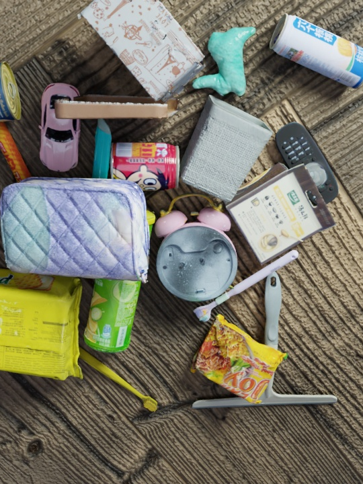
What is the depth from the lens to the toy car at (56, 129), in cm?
84.7
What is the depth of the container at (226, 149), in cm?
85.1
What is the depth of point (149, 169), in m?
0.83
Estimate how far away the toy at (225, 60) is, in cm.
84.3
